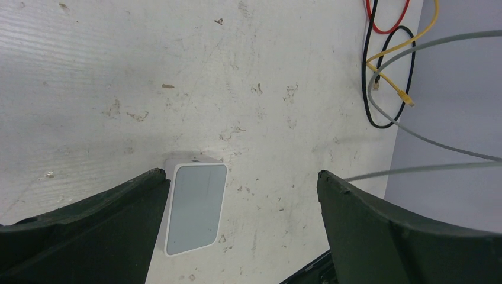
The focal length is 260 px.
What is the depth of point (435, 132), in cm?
71.8
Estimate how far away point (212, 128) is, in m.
0.300
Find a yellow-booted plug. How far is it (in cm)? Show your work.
Position in the image: (406, 99)
Opposite edges: (398, 90), (413, 106)
Apparent size = sqrt((413 - 398)^2 + (106 - 90)^2) = 22 px
True size: about 4.5 cm
Distance = focal length * true size / apparent size = 260 * 4.5 / 22 = 53.2 cm
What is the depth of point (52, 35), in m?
0.185
